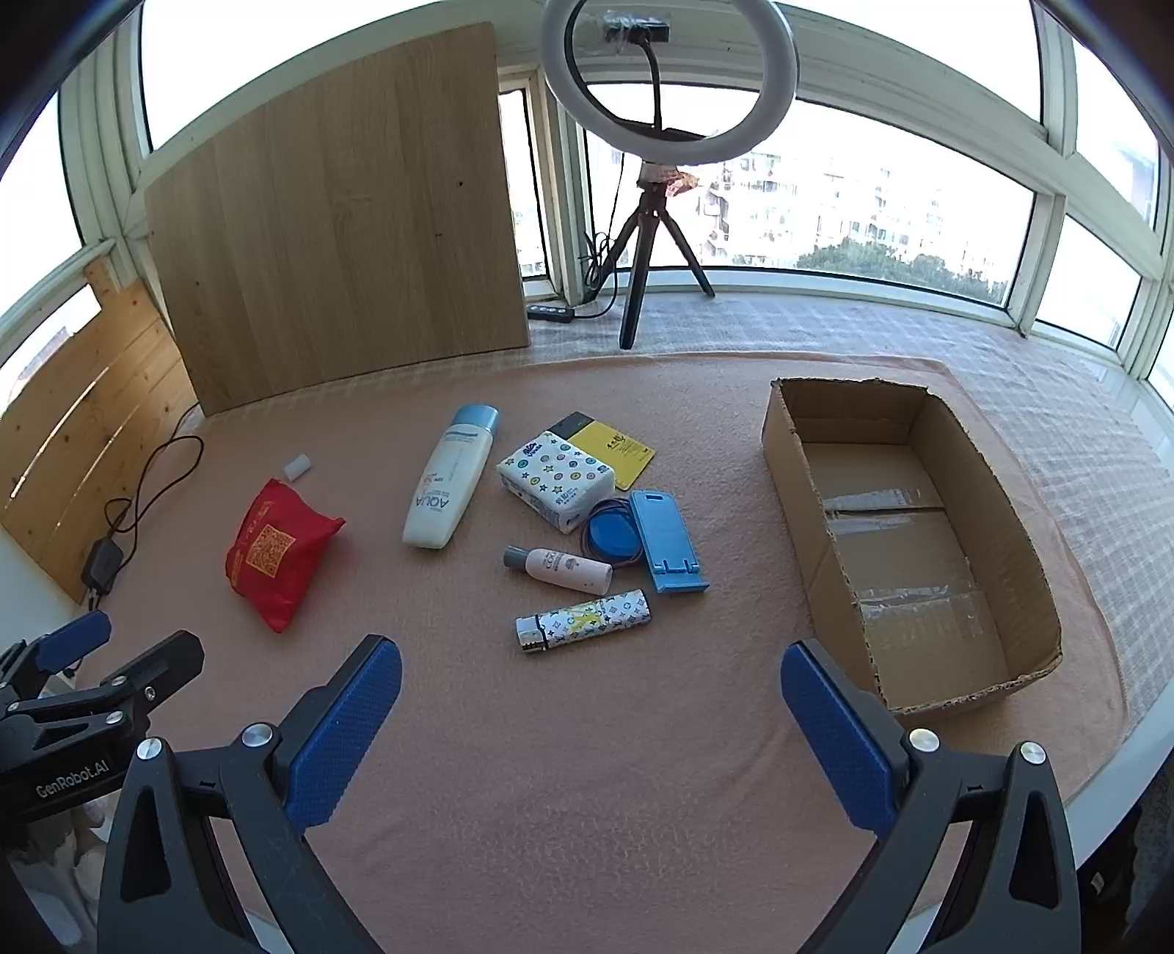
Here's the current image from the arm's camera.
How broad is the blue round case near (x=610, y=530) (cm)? About 3.9cm
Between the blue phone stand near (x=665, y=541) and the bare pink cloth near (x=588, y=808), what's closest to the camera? The bare pink cloth
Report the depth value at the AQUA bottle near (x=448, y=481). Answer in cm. About 33.0cm
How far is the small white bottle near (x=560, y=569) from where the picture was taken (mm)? About 283mm
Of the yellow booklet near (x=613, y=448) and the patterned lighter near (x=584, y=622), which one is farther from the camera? The yellow booklet
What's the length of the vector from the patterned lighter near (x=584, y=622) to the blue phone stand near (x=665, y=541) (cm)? About 7.4cm
